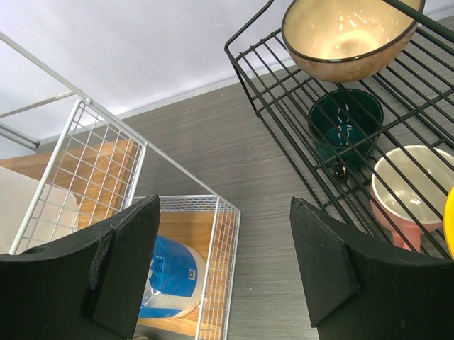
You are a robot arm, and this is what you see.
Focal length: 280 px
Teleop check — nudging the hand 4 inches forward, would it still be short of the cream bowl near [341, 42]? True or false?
True.
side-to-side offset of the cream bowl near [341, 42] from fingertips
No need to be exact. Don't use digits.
Right five inches.
